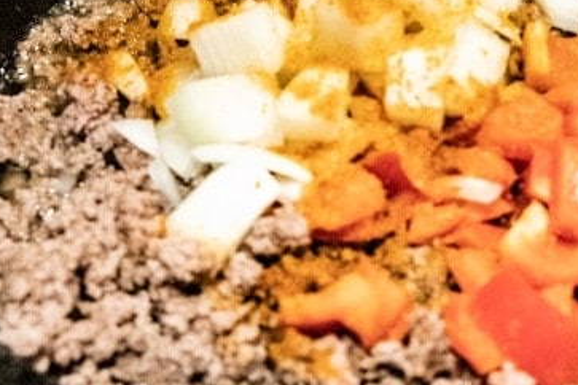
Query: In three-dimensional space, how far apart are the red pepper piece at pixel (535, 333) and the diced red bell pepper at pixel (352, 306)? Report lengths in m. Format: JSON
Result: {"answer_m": 0.046}
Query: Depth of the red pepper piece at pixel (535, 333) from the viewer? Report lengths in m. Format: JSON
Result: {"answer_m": 0.335}
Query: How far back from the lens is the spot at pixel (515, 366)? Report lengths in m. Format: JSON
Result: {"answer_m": 0.338}
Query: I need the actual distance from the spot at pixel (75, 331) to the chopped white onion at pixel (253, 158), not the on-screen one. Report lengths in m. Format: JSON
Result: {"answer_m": 0.064}
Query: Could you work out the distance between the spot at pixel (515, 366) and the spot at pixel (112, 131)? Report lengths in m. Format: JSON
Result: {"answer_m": 0.134}
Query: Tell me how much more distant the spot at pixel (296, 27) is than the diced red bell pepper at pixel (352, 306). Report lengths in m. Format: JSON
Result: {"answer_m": 0.052}
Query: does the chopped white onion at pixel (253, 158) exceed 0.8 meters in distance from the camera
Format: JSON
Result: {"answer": false}
